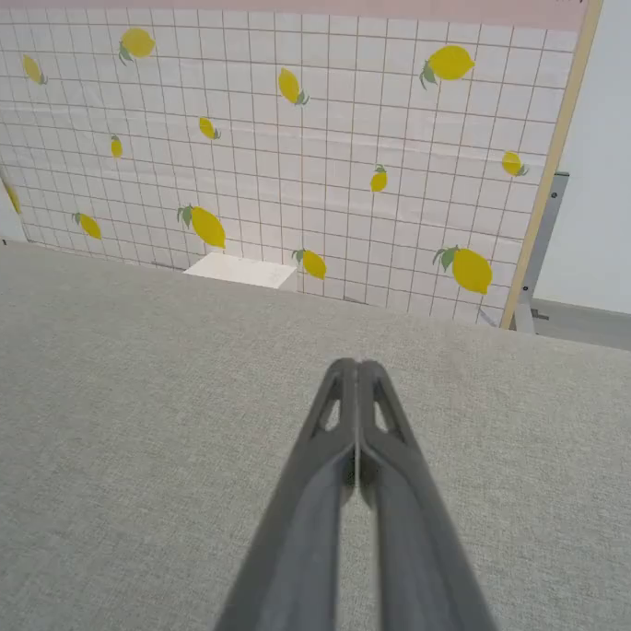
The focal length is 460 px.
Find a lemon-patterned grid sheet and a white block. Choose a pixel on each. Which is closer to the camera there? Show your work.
Lemon-patterned grid sheet: at (321, 141), depth ≈ 86.0 cm
White block: at (231, 263), depth ≈ 102.6 cm
Depths: 86.0 < 102.6
Closer: lemon-patterned grid sheet
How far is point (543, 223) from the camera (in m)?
0.972
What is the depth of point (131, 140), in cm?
97.6
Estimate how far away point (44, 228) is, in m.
1.181
